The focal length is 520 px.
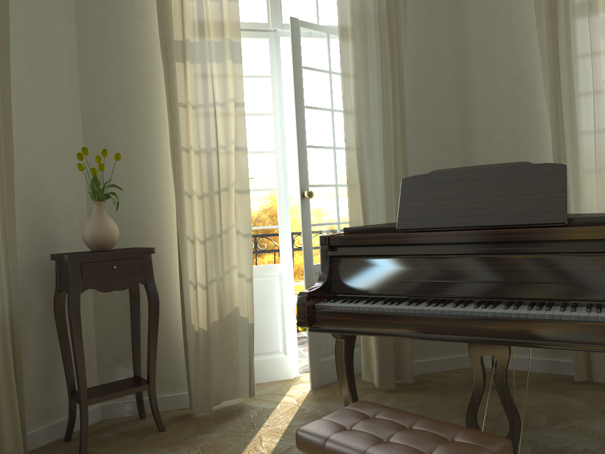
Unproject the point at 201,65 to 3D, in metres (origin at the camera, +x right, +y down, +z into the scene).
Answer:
(-0.66, -1.06, 3.42)

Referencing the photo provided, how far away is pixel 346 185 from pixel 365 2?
52.2 inches

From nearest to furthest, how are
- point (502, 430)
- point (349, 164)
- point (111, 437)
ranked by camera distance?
point (502, 430), point (111, 437), point (349, 164)

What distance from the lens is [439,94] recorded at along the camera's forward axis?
407cm

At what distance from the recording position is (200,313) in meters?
3.42

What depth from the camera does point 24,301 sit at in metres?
3.04

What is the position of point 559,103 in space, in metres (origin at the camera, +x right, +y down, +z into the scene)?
(1.76, -0.85, 3.60)

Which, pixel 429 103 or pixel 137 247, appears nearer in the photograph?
pixel 137 247

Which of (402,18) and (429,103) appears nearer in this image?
(402,18)

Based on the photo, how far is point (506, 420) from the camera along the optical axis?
121 inches

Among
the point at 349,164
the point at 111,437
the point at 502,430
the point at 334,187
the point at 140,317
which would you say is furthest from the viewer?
the point at 334,187

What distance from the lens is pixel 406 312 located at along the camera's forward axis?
86.0 inches

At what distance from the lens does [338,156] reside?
4056 mm

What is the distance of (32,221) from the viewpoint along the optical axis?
3.10 meters

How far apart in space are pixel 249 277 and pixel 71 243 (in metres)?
1.15

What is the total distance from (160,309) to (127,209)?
707mm

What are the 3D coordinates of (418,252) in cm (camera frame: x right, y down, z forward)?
(51, 11, 232)

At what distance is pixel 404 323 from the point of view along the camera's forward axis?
217cm

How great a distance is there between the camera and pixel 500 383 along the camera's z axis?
7.95 feet

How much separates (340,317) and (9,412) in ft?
6.04

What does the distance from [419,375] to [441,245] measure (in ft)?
6.52

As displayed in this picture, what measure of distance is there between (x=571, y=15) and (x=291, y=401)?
128 inches

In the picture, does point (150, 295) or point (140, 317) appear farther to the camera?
point (140, 317)
